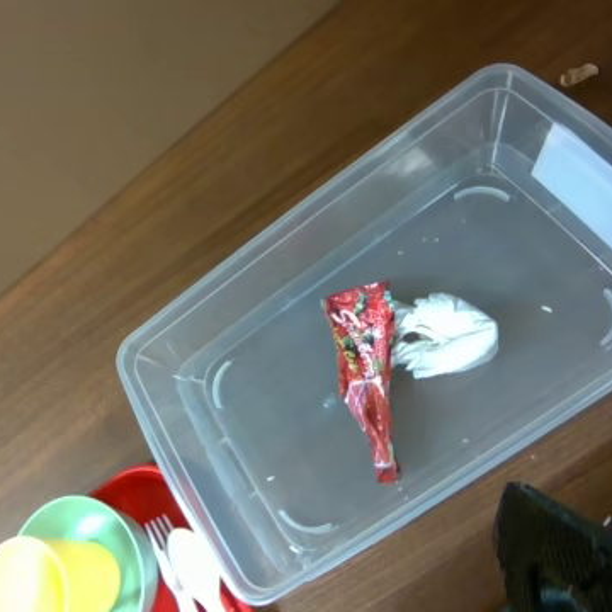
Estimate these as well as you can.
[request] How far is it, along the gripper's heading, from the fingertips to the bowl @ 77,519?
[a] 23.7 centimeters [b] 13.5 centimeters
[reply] [a]
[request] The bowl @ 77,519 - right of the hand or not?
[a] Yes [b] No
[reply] [b]
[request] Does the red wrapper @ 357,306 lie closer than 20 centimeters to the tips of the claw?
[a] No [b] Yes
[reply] [a]
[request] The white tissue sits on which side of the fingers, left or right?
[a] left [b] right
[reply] [b]
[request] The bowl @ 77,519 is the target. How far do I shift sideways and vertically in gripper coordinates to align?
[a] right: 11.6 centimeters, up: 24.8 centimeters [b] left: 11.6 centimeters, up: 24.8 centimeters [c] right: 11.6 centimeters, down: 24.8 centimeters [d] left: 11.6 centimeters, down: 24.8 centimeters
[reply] [d]
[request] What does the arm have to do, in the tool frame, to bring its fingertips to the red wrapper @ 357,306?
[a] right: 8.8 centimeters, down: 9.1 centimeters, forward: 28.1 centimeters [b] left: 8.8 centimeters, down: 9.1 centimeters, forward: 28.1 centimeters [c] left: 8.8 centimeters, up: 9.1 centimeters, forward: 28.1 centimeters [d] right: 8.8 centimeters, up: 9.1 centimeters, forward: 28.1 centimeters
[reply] [a]
